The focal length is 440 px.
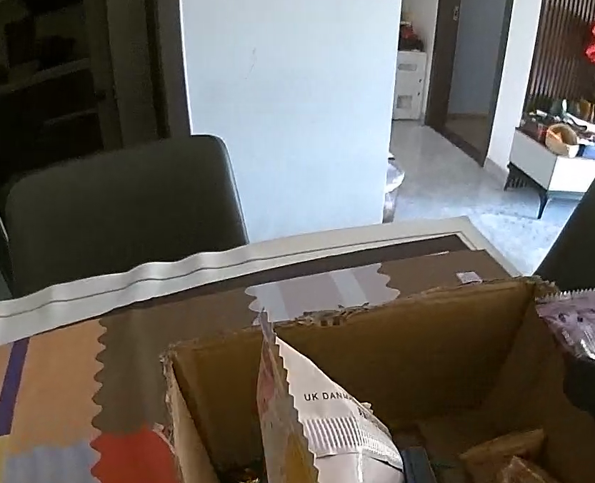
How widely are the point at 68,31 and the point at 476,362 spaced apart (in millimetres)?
3473

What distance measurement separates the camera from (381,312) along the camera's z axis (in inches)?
9.10

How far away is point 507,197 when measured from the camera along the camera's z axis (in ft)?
7.81

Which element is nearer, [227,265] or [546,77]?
[227,265]

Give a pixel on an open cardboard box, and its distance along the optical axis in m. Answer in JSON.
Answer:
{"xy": [503, 320], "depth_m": 0.263}

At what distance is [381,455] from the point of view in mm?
92

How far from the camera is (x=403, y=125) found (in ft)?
11.20

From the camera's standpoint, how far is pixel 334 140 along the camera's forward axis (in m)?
1.34

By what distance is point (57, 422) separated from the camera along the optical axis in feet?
1.13

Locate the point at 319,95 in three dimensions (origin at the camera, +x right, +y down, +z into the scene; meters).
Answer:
(0.055, -0.435, 1.253)

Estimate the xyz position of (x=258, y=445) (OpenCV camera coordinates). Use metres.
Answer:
(-0.029, 0.135, 0.271)

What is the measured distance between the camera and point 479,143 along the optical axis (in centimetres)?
301.3

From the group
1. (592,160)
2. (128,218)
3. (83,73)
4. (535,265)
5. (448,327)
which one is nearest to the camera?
(448,327)

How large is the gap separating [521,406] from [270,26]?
1.13 meters

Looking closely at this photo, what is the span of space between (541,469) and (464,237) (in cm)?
38.4

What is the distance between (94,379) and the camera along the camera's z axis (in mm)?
388

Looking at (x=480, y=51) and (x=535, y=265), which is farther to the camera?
(x=480, y=51)

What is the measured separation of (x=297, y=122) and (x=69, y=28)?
2.54 m
